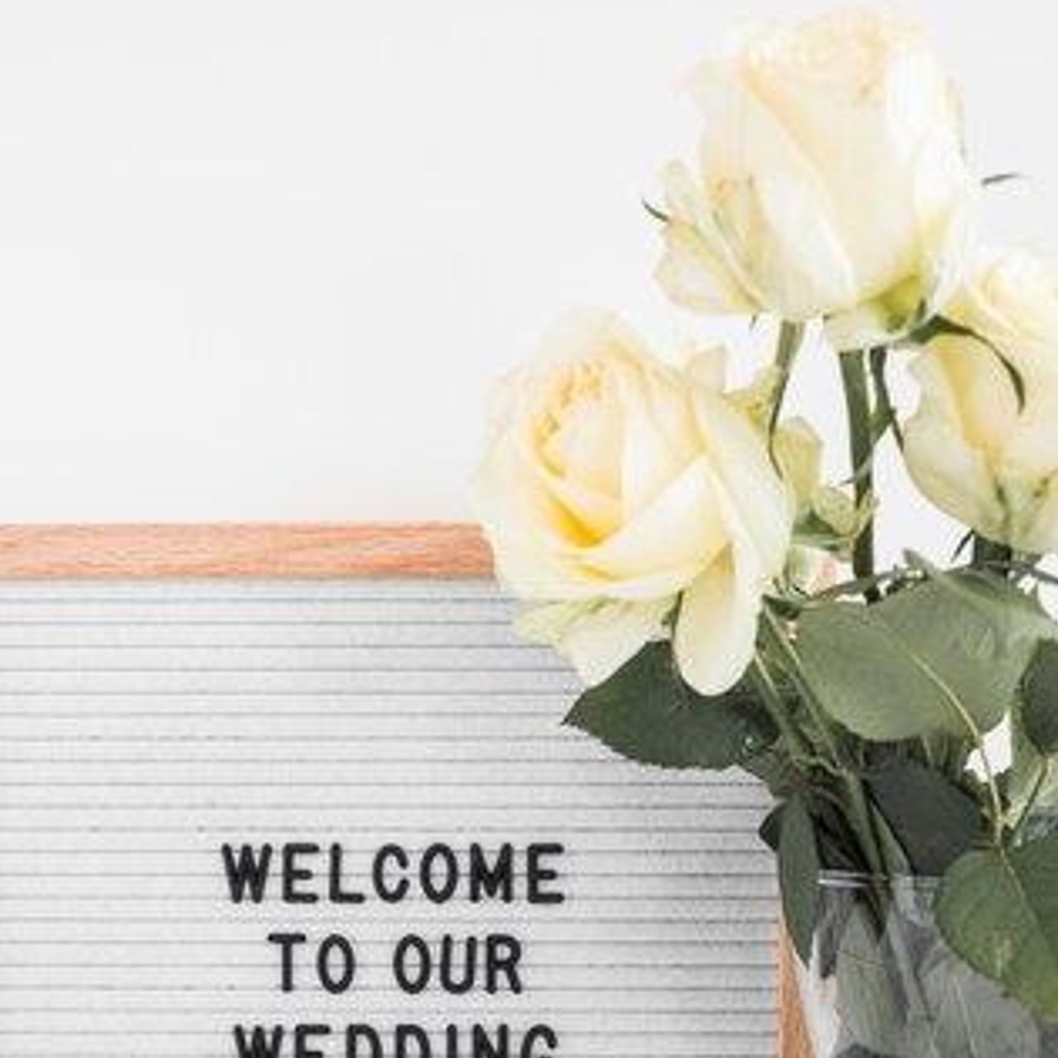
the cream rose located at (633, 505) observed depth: 72 centimetres
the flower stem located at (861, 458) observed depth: 76 centimetres
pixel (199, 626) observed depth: 88 centimetres
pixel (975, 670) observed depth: 75 centimetres
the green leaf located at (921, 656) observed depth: 74 centimetres
